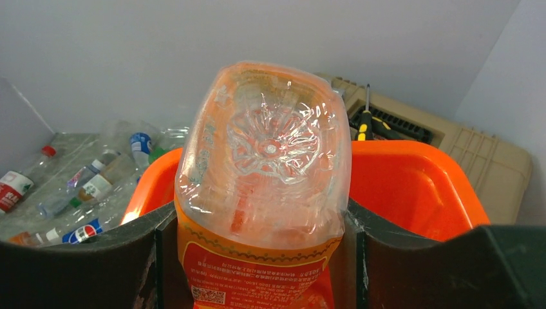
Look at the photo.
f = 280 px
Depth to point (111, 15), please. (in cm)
59.5 cm
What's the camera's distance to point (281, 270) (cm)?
9.4 cm
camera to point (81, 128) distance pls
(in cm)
87.8 cm
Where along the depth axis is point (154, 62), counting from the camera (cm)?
67.3 cm
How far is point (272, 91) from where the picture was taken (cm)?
12.9 cm
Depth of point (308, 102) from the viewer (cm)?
12.5 cm
